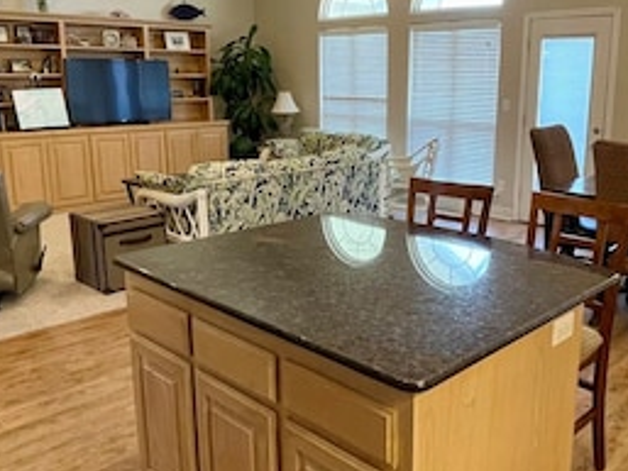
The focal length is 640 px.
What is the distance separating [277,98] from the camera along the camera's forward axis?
847cm

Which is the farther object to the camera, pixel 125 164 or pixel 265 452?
pixel 125 164

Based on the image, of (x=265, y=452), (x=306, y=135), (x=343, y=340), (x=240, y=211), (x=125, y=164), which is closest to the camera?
(x=343, y=340)

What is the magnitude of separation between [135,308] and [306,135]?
446 centimetres

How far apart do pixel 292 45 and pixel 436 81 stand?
2402 mm

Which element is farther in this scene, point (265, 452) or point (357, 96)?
point (357, 96)

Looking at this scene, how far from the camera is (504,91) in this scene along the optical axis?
245 inches

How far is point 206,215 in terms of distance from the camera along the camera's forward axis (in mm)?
4217

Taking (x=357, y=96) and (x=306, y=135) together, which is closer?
(x=306, y=135)

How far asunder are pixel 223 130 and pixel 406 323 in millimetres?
7205

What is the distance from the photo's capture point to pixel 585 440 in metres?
2.61

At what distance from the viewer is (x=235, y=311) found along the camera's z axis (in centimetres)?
162

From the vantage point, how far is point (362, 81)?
763 cm

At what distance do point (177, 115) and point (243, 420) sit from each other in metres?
7.23

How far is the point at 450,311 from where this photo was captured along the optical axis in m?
1.58

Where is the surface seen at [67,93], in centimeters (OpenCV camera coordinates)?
(-264, -156, 722)

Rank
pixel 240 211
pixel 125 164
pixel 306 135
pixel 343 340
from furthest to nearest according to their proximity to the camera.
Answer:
pixel 125 164
pixel 306 135
pixel 240 211
pixel 343 340

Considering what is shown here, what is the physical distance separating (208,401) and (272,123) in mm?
7110

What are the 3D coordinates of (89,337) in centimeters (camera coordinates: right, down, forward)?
(-124, 57, 377)

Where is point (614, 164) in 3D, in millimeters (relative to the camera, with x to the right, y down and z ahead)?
(1655, -391, 3344)

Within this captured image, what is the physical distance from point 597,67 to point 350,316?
496cm

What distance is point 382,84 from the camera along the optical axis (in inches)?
292

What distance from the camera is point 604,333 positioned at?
7.06 ft
